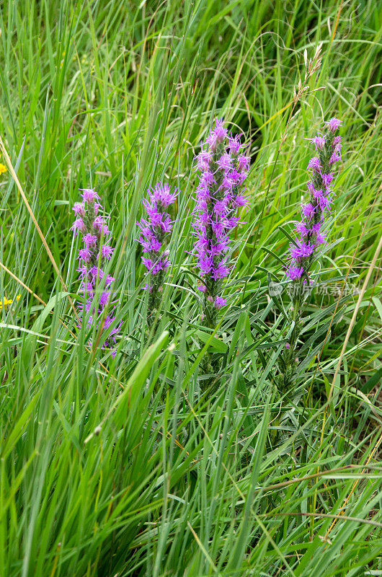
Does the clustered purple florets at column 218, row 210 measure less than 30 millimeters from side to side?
Nope
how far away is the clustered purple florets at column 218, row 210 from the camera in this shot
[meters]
Roughly 0.716 meters
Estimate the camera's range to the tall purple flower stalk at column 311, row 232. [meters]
Roughly 0.783 meters
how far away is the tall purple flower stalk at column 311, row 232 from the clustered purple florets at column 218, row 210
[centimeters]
Roughly 11.5 centimeters
